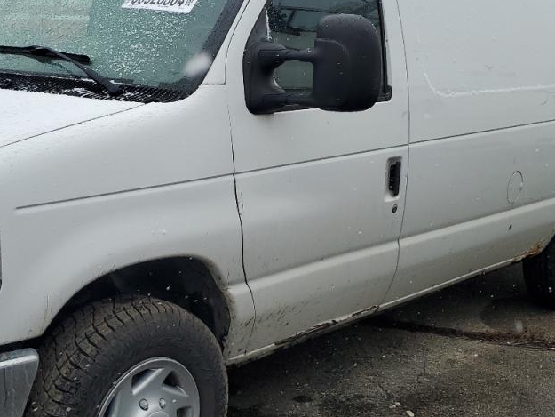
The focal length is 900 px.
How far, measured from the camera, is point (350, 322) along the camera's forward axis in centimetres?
405

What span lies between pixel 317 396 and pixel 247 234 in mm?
1401

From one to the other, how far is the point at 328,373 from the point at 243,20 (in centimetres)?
210

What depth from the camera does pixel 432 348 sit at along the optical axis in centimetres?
509

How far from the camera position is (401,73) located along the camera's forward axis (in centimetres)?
388

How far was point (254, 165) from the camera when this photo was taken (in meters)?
3.19

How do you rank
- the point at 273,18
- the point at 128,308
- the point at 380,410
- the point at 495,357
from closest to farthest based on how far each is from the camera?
the point at 128,308
the point at 273,18
the point at 380,410
the point at 495,357

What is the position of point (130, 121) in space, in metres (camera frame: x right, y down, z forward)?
(-0.46, -0.27, 2.79)

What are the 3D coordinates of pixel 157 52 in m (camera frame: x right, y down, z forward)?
(-0.42, -0.55, 3.14)

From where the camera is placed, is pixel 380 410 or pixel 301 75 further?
pixel 380 410

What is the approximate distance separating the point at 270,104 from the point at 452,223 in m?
1.51

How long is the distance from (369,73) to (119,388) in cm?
132

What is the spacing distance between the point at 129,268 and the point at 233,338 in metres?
0.60

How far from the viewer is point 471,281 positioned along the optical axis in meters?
6.50

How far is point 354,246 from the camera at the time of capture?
12.3 feet

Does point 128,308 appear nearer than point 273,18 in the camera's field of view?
Yes

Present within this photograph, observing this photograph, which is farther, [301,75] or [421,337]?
[421,337]

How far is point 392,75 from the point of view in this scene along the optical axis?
3824 millimetres

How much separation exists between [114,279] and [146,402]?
1.36 ft

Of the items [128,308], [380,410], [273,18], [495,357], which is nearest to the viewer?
[128,308]

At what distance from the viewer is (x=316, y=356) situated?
4.82m

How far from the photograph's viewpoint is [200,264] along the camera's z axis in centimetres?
310

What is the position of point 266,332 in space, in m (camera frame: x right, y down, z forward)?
(-0.04, 0.47, 3.47)
